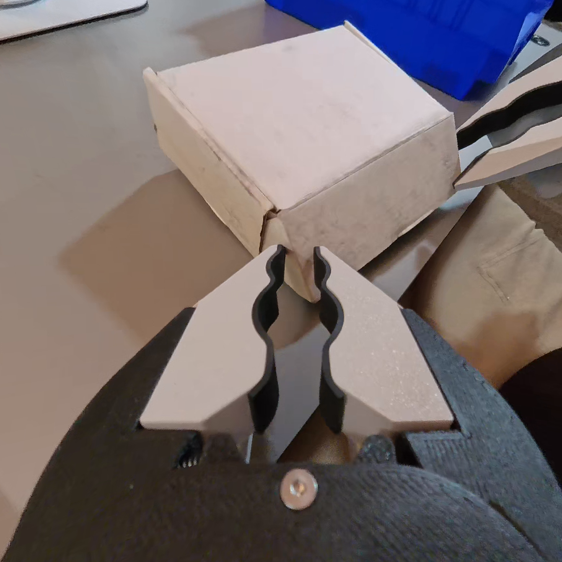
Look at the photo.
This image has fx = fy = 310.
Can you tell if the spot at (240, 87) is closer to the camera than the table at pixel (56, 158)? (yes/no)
Yes

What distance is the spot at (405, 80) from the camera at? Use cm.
Its depth is about 19.3 cm.

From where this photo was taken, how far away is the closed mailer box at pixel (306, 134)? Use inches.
Somewhere near 6.4 in.

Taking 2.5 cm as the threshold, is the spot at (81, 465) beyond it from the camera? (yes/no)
Yes

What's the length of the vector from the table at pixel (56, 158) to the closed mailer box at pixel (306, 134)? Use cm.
They're about 17.1 cm apart.

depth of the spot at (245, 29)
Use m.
The spot at (245, 29) sits about 0.336 m away.

